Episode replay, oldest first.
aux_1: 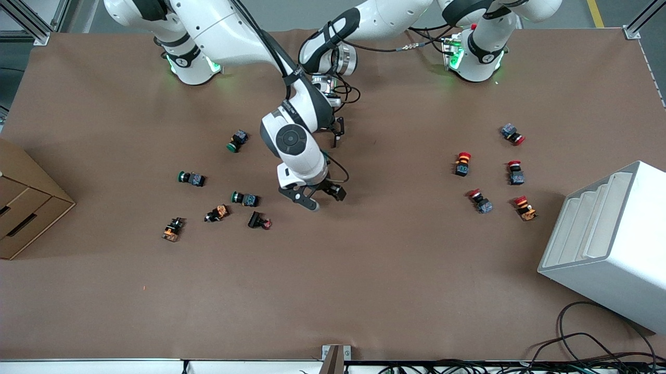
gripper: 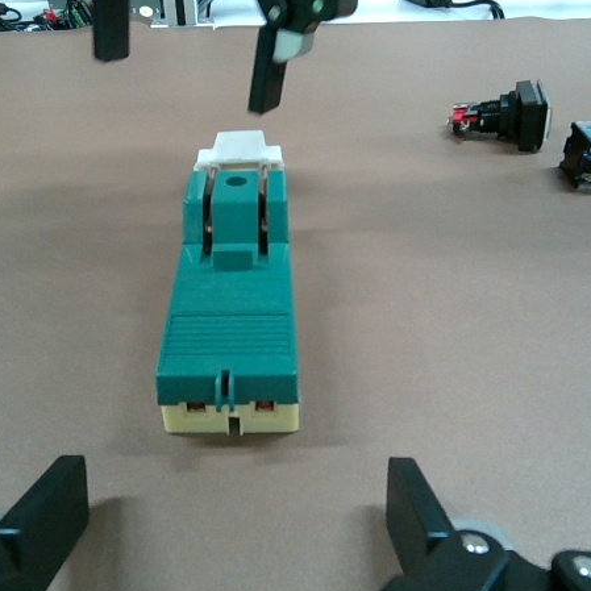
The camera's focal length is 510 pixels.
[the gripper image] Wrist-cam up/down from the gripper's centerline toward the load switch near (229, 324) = Up.
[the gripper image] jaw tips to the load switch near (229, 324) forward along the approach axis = 0.5 cm.
